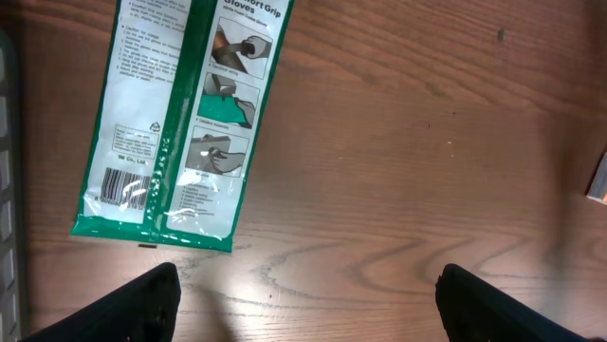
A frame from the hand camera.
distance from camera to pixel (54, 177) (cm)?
26.2
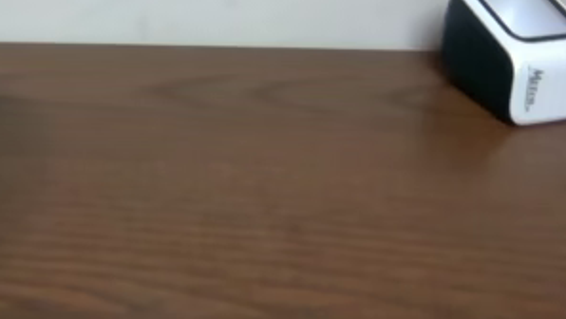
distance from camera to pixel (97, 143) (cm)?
45.0
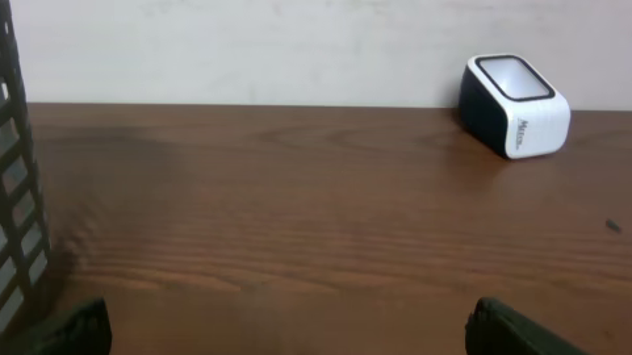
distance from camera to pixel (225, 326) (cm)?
29.4
